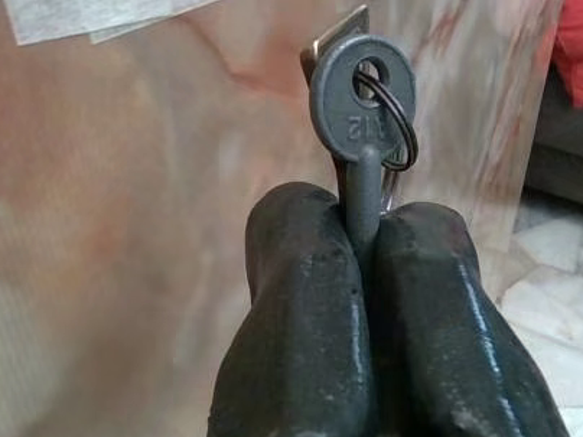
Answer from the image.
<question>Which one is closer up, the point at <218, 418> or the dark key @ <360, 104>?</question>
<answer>point at <218, 418></answer>
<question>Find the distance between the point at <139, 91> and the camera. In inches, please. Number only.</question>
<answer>4.5</answer>
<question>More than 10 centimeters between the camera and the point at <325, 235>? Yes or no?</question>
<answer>no</answer>
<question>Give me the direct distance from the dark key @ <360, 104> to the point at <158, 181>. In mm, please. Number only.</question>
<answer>57</answer>
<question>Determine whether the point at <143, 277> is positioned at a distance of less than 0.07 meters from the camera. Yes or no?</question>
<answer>no</answer>
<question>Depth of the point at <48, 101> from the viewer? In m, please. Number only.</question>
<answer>0.098</answer>
